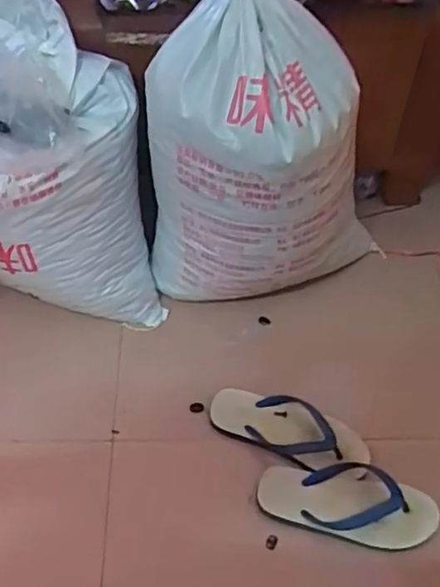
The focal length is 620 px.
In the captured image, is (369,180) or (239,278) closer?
(239,278)

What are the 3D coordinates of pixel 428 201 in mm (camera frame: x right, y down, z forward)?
(419, -187, 1278)

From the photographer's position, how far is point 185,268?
40.73 inches

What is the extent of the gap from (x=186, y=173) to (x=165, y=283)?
0.255 metres

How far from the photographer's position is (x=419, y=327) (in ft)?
3.533

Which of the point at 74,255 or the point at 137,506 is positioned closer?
the point at 137,506

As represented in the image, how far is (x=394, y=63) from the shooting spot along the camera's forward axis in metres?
1.105

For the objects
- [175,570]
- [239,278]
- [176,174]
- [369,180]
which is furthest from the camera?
[369,180]

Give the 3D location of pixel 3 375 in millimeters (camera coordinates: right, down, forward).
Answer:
(-389, 146, 1087)

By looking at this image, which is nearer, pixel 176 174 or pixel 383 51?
pixel 176 174

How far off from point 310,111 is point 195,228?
9.71 inches

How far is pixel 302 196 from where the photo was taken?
88.7cm

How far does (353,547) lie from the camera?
81.6 cm

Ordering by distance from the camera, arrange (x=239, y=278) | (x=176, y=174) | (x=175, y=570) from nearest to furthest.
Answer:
(x=175, y=570) < (x=176, y=174) < (x=239, y=278)

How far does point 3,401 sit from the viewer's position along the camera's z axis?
1.093 meters

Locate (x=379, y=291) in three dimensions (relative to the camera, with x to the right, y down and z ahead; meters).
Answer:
(0.280, -0.004, 1.120)

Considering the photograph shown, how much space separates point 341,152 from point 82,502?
1.992 feet

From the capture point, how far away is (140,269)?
1.085 meters

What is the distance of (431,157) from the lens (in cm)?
123.5

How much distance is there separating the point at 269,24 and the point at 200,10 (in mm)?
103

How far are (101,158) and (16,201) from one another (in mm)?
141

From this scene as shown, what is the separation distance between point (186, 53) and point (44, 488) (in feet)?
2.106

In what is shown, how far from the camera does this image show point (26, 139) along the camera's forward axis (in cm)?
84.4
